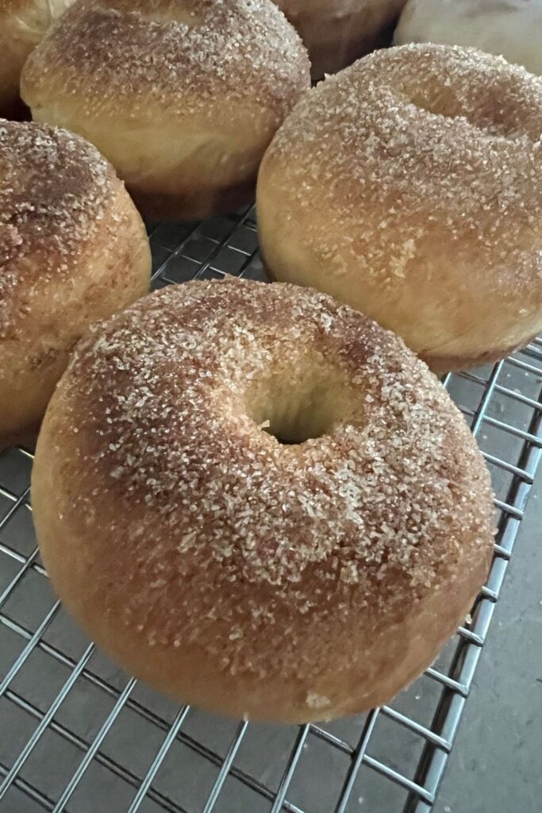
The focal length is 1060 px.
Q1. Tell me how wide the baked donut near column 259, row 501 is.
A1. approximately 3.7 inches

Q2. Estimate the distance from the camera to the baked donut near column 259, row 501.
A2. approximately 8.2 inches

